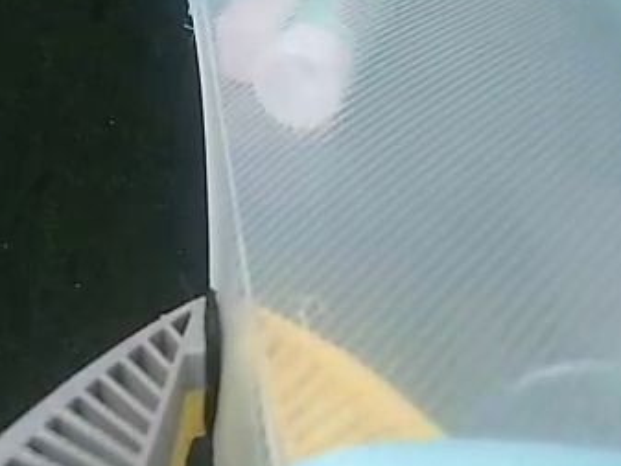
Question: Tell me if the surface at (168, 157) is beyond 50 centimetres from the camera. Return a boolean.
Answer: false

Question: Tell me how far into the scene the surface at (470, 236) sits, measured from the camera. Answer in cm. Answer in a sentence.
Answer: The camera sees the surface at (470, 236) at a depth of 21.2 centimetres.

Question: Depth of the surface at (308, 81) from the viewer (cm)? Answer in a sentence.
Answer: From the lens, the surface at (308, 81) is about 23.0 centimetres away.

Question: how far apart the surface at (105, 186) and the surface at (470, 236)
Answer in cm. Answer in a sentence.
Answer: The actual distance between the surface at (105, 186) and the surface at (470, 236) is close to 10.5 centimetres.

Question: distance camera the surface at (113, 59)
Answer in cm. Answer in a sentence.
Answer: Looking through the camera, the surface at (113, 59) is about 24.4 centimetres away.

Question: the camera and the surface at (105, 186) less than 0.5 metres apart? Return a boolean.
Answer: true

